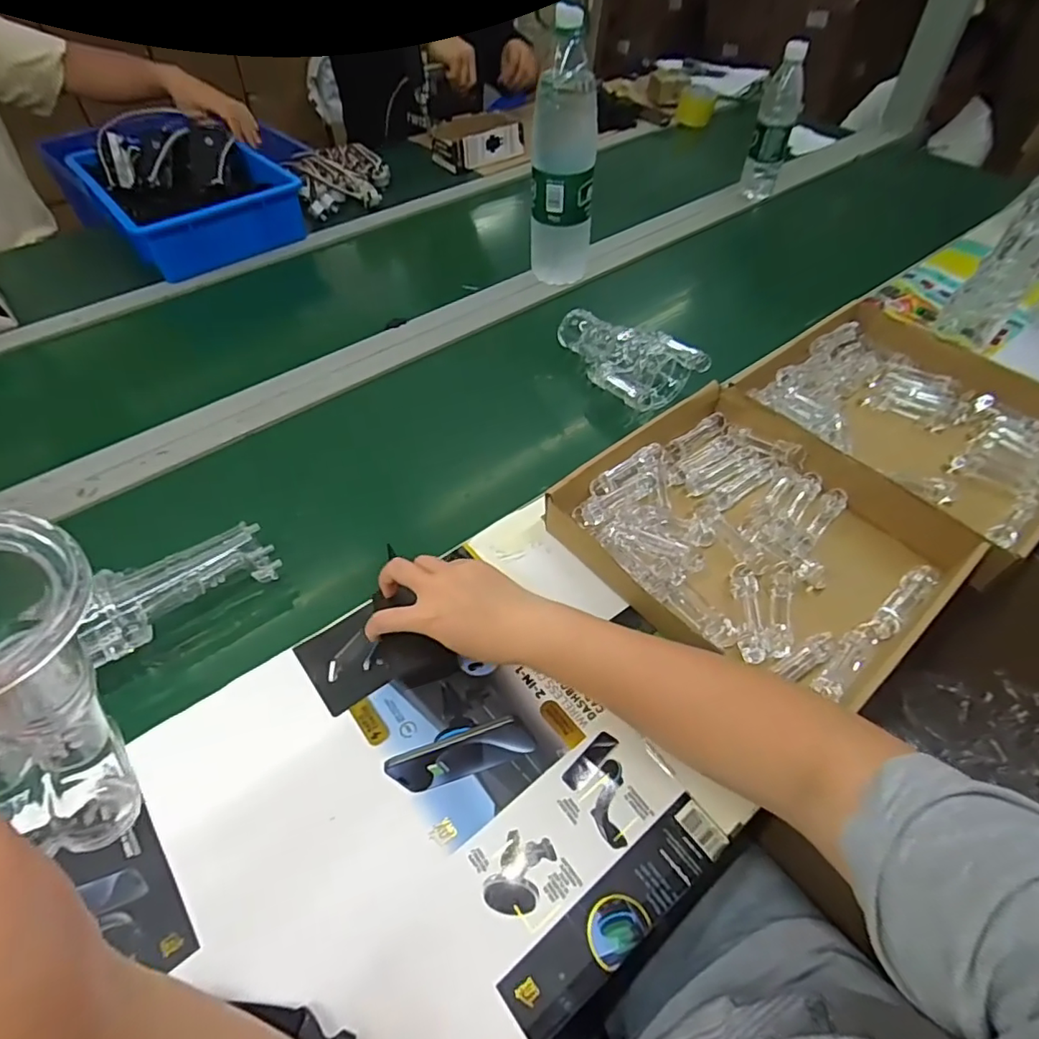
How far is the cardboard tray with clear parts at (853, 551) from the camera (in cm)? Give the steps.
Edges: (597, 455), (913, 646)
True span ~ 35.9 cm
Apparent span = sqrt((913 - 597)**2 + (646 - 455)**2) = 369 px
Focal length ~ 570 px
Depth = focal length * true span / apparent span = 570 * 35.9 / 369 = 55.5 cm
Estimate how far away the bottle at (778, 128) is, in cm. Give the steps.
Edges: (799, 37), (756, 200)
True span ~ 30.8 cm
Apparent span = sqrt((799 - 756)**2 + (200 - 37)**2) = 169 px
Depth = focal length * true span / apparent span = 570 * 30.8 / 169 = 103.9 cm
